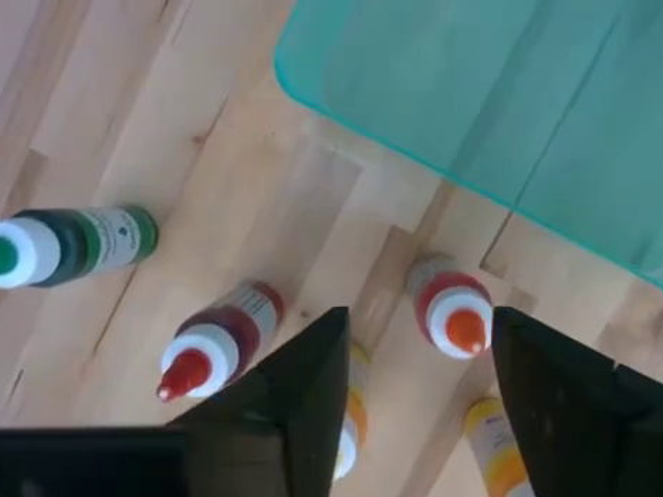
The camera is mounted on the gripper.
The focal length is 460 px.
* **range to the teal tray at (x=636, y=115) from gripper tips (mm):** 232
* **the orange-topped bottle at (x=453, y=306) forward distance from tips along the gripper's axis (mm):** 67
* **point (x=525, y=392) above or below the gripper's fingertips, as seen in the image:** below
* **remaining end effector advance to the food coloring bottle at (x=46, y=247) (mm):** 78
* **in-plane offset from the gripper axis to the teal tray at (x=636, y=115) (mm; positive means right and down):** [136, -37]
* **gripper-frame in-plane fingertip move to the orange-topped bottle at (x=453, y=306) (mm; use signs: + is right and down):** [16, 27]
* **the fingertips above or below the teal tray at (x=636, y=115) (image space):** below
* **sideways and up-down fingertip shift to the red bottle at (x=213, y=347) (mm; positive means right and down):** [-80, 44]
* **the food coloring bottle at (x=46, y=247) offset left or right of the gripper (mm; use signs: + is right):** -148
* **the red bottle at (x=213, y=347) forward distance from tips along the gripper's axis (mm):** 64
